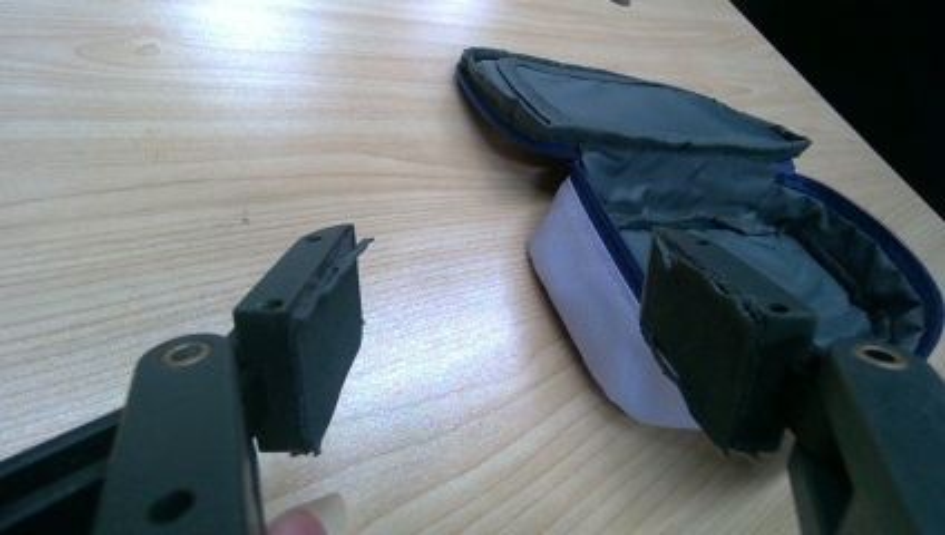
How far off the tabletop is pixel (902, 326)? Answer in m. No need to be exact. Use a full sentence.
Measured up from the tabletop, pixel (902, 326) is at 0.03 metres.
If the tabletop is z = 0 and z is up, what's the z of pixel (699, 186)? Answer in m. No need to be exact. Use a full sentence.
Measured up from the tabletop, pixel (699, 186) is at 0.02 metres.
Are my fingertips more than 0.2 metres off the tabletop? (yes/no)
no
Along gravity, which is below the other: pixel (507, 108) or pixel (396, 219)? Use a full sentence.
Of pixel (507, 108) and pixel (396, 219), pixel (396, 219) is lower.
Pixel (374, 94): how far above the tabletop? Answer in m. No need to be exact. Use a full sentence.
Pixel (374, 94) is 0.00 metres above the tabletop.
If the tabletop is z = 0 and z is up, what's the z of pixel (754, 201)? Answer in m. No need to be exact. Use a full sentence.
Pixel (754, 201) is 0.02 metres above the tabletop.
